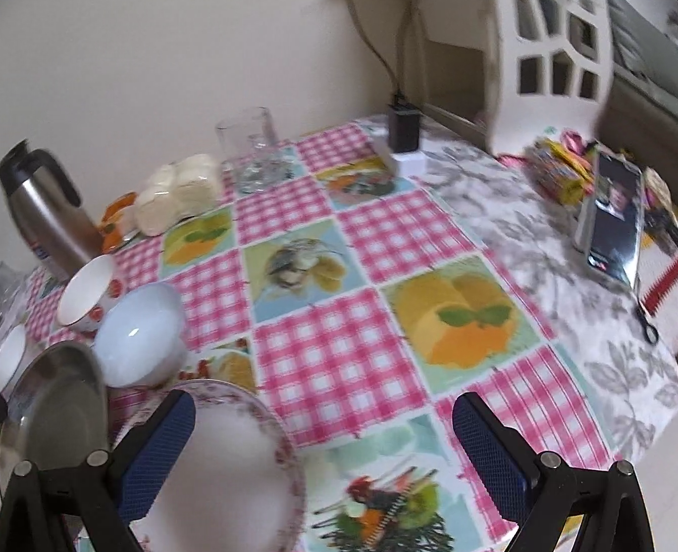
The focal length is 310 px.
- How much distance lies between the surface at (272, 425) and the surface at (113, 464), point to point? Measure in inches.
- 6.2 inches.
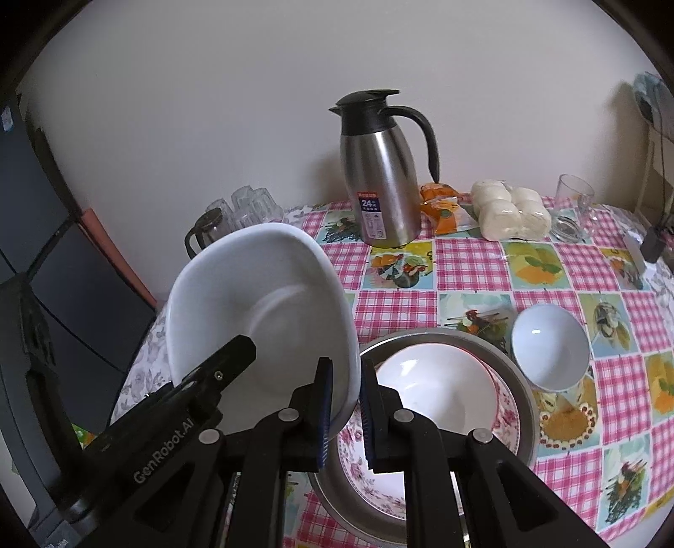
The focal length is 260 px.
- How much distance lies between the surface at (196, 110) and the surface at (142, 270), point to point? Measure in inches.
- 40.0 inches.
